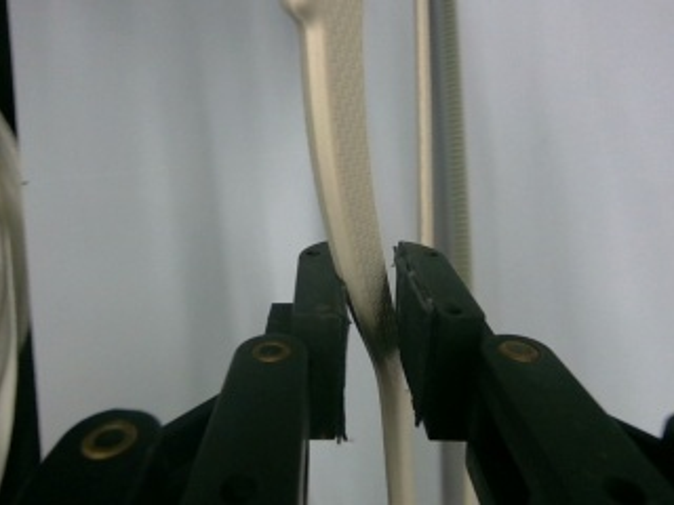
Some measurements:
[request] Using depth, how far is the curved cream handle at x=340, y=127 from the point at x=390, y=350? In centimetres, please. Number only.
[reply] 4.9
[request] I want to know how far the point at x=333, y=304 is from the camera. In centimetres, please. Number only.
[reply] 8.2
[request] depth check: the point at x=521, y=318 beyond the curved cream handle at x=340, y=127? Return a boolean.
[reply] True
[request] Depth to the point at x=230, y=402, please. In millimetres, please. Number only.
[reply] 60
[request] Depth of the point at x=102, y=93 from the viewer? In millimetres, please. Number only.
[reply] 191
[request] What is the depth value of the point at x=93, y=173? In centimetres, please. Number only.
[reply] 18.8
